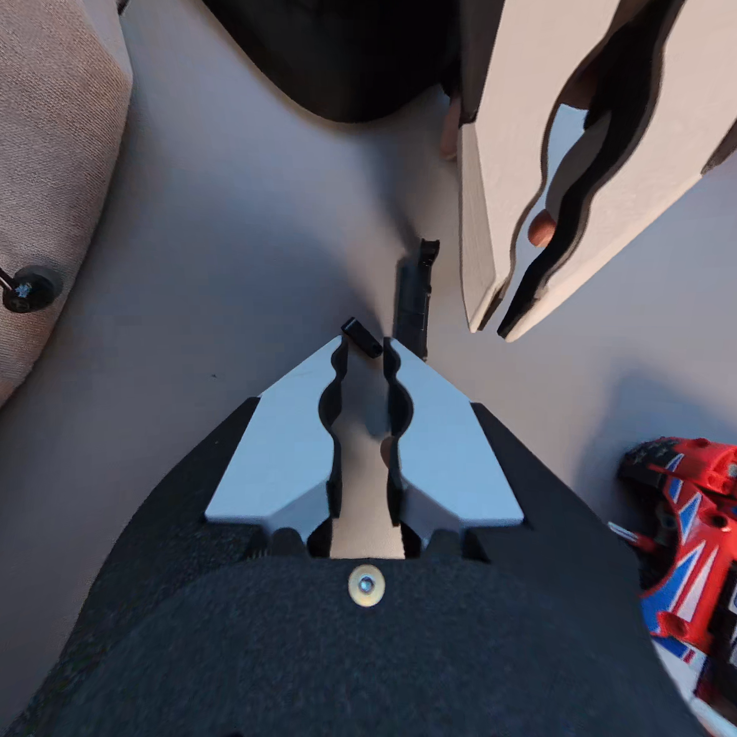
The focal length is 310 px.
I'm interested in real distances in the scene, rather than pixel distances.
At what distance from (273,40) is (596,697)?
0.223 meters

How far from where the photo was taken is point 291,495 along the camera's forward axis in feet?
0.220

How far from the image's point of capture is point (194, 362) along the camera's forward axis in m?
0.145

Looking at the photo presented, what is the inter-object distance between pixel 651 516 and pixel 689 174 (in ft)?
0.609

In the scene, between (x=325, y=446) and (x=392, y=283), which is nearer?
(x=325, y=446)

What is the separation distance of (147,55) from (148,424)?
170mm

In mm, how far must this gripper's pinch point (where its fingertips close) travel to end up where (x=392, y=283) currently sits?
32

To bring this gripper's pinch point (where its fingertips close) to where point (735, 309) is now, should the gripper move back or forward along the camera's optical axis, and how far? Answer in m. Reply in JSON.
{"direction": "forward", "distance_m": 0.038}

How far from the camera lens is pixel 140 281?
0.142m

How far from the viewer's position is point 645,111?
7.6cm

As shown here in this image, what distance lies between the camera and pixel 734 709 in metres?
0.119

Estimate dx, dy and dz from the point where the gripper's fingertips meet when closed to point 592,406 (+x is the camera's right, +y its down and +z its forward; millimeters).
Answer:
(127, 36, 23)

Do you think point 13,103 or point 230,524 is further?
point 13,103

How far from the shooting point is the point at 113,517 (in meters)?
0.139

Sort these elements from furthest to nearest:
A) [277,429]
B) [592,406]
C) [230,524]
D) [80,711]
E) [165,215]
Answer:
[592,406]
[165,215]
[277,429]
[230,524]
[80,711]

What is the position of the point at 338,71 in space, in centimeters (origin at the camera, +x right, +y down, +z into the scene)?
(-1.4, -13.5, 14.0)

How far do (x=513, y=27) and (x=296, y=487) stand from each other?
0.117 m

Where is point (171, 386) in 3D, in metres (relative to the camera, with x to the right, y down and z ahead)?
(-0.091, 0.008, 0.143)

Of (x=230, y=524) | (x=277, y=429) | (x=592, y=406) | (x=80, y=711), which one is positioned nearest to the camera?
(x=80, y=711)

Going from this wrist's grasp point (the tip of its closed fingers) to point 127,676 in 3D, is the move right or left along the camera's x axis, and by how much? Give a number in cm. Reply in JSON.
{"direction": "left", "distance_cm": 3.2}

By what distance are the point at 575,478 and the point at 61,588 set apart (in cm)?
25.6

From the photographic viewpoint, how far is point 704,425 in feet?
0.610

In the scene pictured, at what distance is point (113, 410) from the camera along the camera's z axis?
14.0 cm

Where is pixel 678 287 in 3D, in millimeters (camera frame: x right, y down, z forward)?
(185, -48, 185)

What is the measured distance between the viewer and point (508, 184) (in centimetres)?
8.7

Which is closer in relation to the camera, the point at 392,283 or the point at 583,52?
the point at 583,52

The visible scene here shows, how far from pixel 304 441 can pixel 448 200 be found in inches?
5.87
